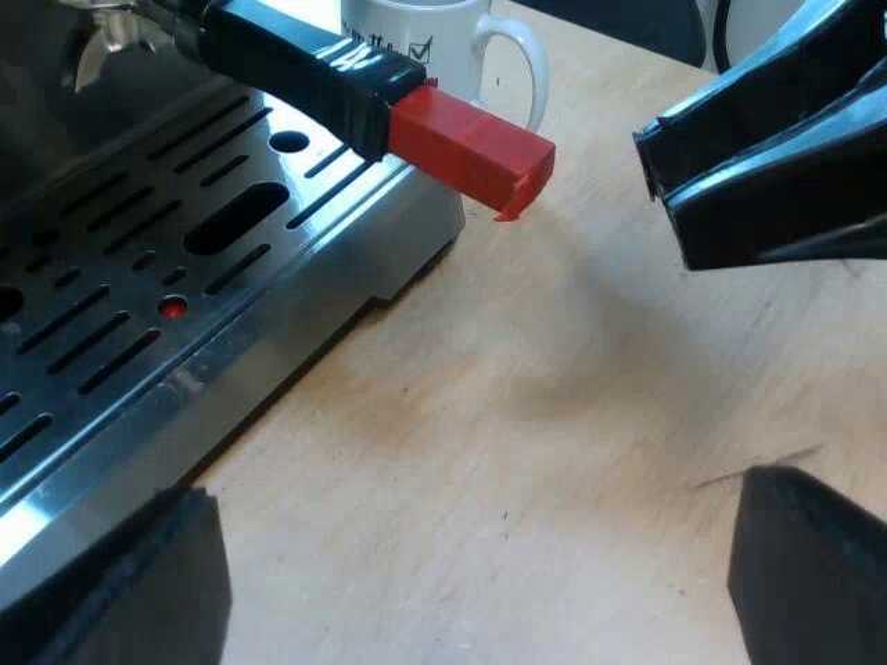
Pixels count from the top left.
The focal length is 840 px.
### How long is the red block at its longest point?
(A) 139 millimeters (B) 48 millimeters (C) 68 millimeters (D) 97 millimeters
B

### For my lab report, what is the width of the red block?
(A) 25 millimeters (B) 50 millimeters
A

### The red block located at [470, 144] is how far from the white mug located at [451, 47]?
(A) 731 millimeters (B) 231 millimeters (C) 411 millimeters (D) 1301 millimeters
B

